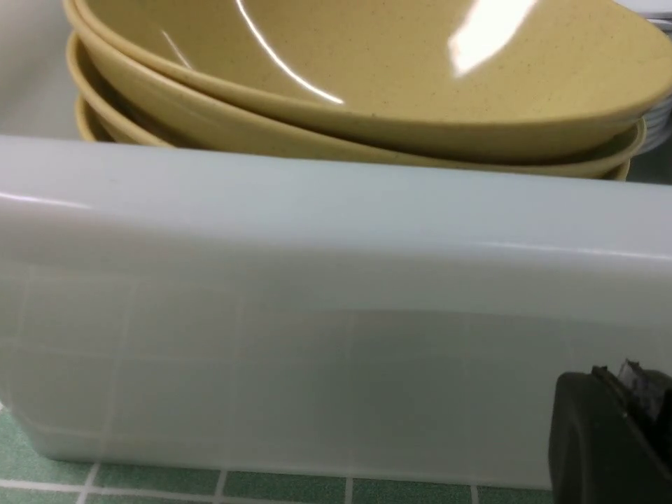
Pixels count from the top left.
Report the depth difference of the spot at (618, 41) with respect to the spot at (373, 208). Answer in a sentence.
In this image, the spot at (618, 41) is behind the spot at (373, 208) by roughly 13.5 centimetres.
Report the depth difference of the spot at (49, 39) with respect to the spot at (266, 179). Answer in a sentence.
In this image, the spot at (49, 39) is behind the spot at (266, 179) by roughly 14.4 centimetres.
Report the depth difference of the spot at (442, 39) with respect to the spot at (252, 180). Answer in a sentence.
In this image, the spot at (442, 39) is behind the spot at (252, 180) by roughly 20.1 centimetres.
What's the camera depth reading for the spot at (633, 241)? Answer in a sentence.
In camera coordinates, the spot at (633, 241) has a depth of 11.2 centimetres.
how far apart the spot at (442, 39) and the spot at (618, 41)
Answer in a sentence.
The distance of the spot at (442, 39) from the spot at (618, 41) is about 9.5 centimetres.
